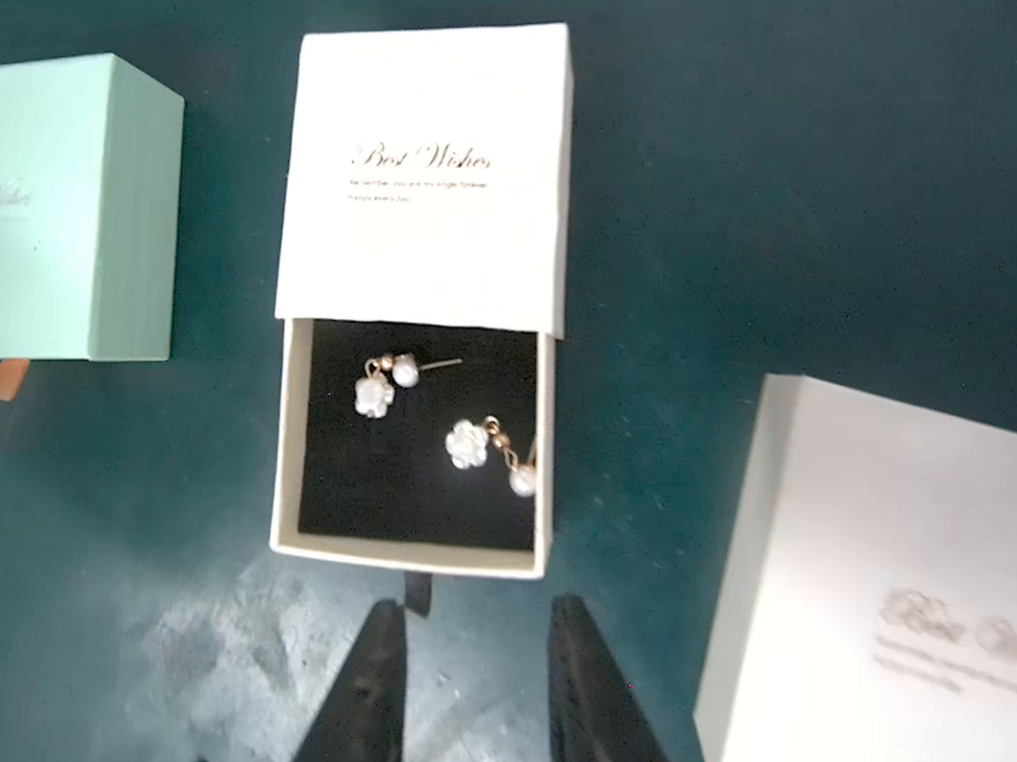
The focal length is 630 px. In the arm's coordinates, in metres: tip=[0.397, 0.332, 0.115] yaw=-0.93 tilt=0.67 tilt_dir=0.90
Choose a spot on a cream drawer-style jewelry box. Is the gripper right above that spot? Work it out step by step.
Cream drawer-style jewelry box: pixel (426, 173)
Going straight down, the gripper lands at: (514, 538)
Gap right in the picture ~ -0.022 m
Gap up in the picture ~ 0.095 m
Picture right, in the arm's axes = (cos(yaw), sin(yaw)) = (cos(-0.93), sin(-0.93)) = (0.598, -0.802)
Picture up, in the arm's axes = (-sin(yaw), cos(yaw)) = (0.802, 0.598)
Move = gap right * picture right + gap up * picture up = -0.022 * (0.598, -0.802) + 0.095 * (0.802, 0.598) = (0.063, 0.074) m
Goal = tip + move = (0.397, 0.332) + (0.063, 0.074) = (0.460, 0.406) m
Length of the move = sqrt(0.063**2 + 0.074**2) = 0.097 m
Lined up (within 0.02 m)? 0.097 >= 0.02, so no
